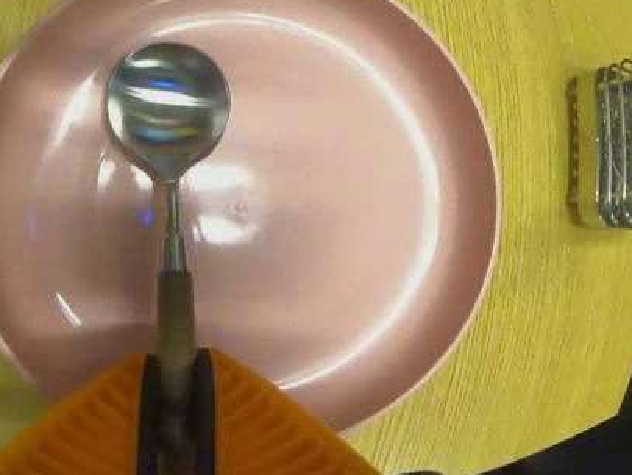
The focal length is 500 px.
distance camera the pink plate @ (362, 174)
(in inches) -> 7.9 inches or so.
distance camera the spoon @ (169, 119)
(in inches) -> 6.0 inches or so.
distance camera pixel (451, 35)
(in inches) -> 9.2 inches or so.
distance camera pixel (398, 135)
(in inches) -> 8.1 inches or so.
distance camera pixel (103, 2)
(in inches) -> 5.3 inches or so.
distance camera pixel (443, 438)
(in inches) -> 9.7 inches or so.
